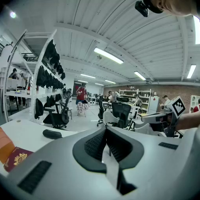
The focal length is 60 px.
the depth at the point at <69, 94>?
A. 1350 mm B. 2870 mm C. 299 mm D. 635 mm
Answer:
A. 1350 mm
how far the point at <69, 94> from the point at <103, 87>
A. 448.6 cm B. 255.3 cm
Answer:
A. 448.6 cm
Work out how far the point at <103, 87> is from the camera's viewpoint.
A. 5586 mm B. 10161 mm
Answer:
A. 5586 mm
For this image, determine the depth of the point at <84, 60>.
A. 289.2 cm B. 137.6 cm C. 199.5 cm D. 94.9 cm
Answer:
A. 289.2 cm
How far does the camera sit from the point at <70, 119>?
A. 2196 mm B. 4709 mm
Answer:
A. 2196 mm
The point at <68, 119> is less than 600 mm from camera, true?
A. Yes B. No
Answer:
B. No
